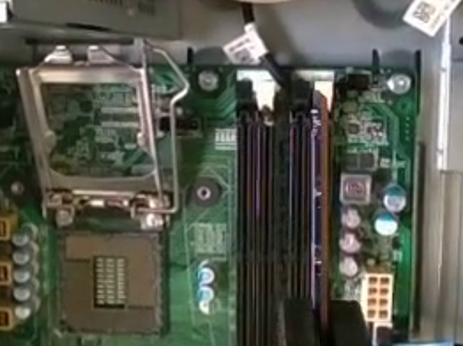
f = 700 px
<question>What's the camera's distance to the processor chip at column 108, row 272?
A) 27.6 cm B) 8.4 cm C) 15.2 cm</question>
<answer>A)</answer>
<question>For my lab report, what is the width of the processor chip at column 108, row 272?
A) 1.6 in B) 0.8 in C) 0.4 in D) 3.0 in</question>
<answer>A)</answer>
